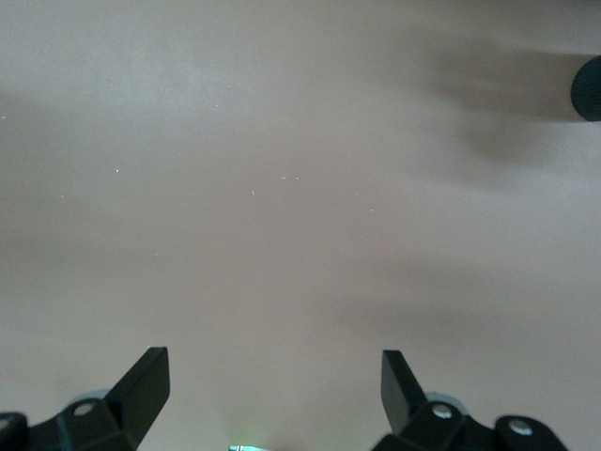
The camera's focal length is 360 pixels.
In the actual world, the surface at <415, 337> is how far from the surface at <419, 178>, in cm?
27.4 cm.
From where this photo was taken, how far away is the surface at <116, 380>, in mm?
655 mm.
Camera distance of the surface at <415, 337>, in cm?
62.9 cm.
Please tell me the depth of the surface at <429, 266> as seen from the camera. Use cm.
60.2 cm.
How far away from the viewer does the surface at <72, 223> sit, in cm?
59.5 cm.
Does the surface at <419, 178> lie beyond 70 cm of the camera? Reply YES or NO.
NO.
